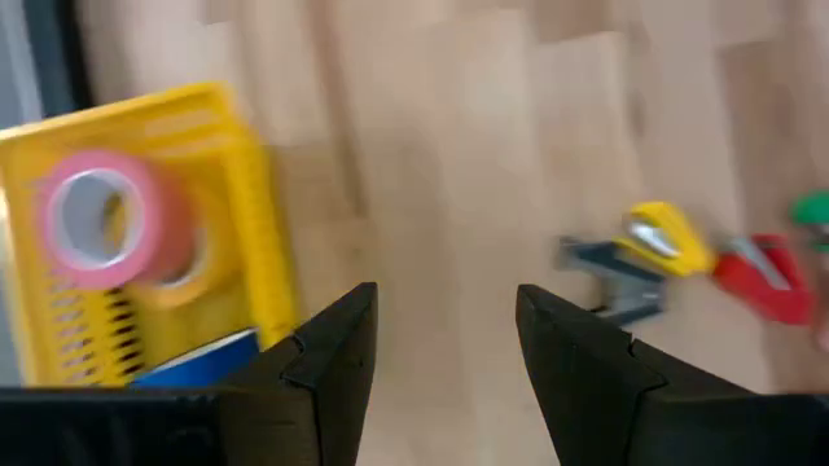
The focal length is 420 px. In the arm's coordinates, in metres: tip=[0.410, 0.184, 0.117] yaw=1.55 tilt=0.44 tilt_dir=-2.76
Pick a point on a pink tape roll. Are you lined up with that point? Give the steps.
Pink tape roll: pixel (96, 212)
Spot straight below the gripper: (476, 286)
Offset right in the image ≈ -0.157 m
Offset up in the image ≈ 0.033 m
Image right, in the arm's axes = (cos(yaw), sin(yaw)) = (cos(1.55), sin(1.55)) = (0.021, 1.000)
Image up, in the arm's axes = (-sin(yaw), cos(yaw)) = (-1.000, 0.021)
Move = offset right × image right + offset up × image up = -0.157 × (0.021, 1.000) + 0.033 × (-1.000, 0.021) = (-0.036, -0.156) m
Target = tip + move = (0.410, 0.184) + (-0.036, -0.156) = (0.374, 0.028) m
Length of the move = √((-0.036)² + (-0.156)²) = 0.160 m
Lined up (within 0.02 m)? 0.160 ≥ 0.02, so no
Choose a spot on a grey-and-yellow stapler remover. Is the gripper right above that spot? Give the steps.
Grey-and-yellow stapler remover: pixel (681, 250)
Spot straight below the gripper: (476, 286)
Offset right in the image ≈ 0.092 m
Offset up in the image ≈ 0.017 m
Image right, in the arm's axes = (cos(yaw), sin(yaw)) = (cos(1.55), sin(1.55)) = (0.021, 1.000)
Image up, in the arm's axes = (-sin(yaw), cos(yaw)) = (-1.000, 0.021)
Move = offset right × image right + offset up × image up = 0.092 × (0.021, 1.000) + 0.017 × (-1.000, 0.021) = (-0.015, 0.092) m
Target = tip + move = (0.410, 0.184) + (-0.015, 0.092) = (0.395, 0.276) m
Length of the move = √((-0.015)² + 0.092²) = 0.093 m
Lined up (within 0.02 m)? 0.093 ≥ 0.02, so no
